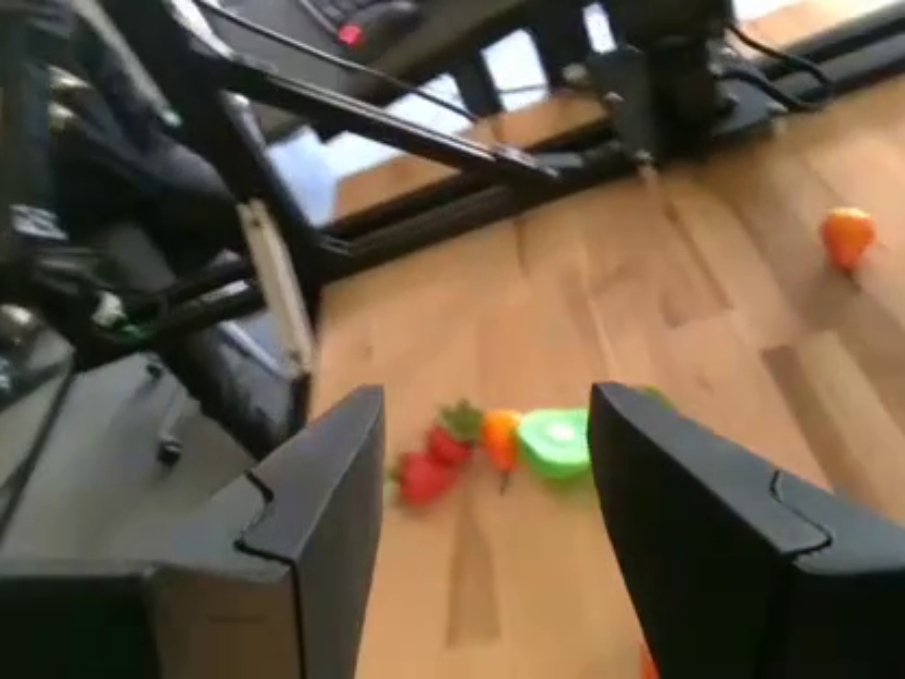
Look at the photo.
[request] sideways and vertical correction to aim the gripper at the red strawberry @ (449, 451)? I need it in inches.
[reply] Left 0.0 inches / down 7.7 inches.
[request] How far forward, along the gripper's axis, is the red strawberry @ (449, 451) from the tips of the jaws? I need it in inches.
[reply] 11.0 inches.
